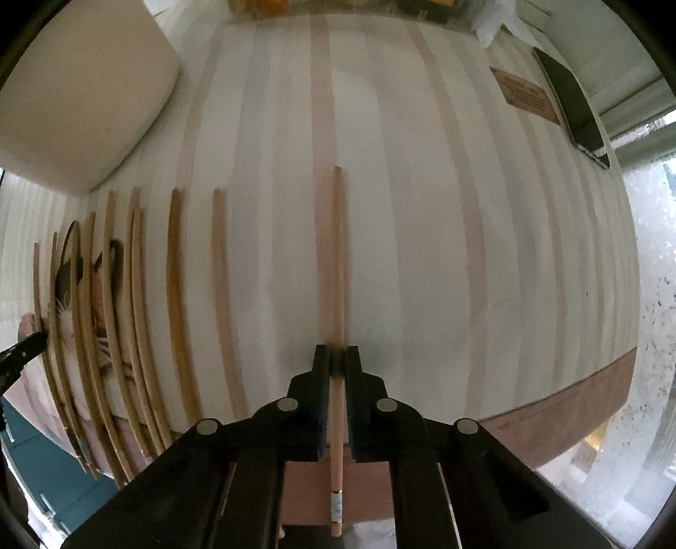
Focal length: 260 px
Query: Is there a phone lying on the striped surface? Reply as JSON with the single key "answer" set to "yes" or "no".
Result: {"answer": "yes"}
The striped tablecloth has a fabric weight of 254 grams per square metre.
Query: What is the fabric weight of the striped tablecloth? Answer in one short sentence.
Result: The tablecloth's fabric weight is 254 grams per square metre.
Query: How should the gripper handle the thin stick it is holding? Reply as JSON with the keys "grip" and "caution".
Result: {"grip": "hold it gently but firmly between both jaws", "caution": "avoid bending or squeezing it hard, as it could snap"}
Query: How far is the spot at pixel [370, 195] from me, looking through this camera in centimetres? Tell me briefly.
Result: Somewhere near 12.8 cm.
Query: Does the gap between the lens and the plain striped tablecloth @ [422, 210] exceed 23 cm? (yes/no)
Result: No.
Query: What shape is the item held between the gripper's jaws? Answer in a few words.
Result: Long, thin and straight
